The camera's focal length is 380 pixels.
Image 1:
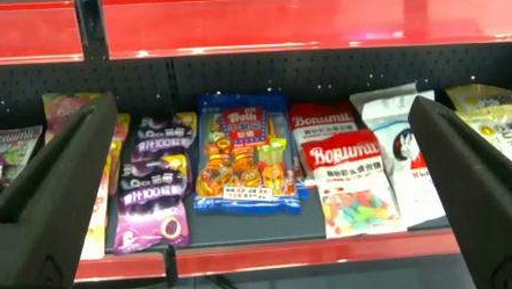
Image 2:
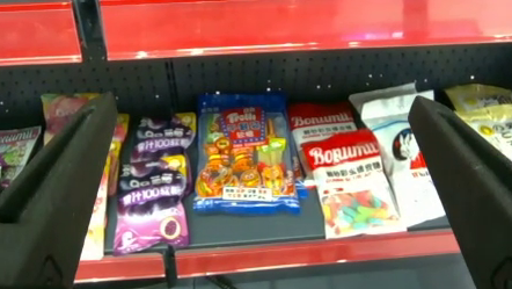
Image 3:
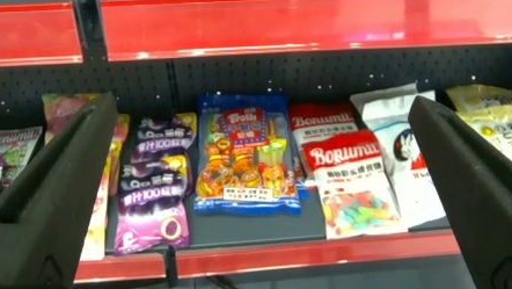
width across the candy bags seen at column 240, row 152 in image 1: 15 cm.
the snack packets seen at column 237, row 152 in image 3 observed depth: 62 cm.
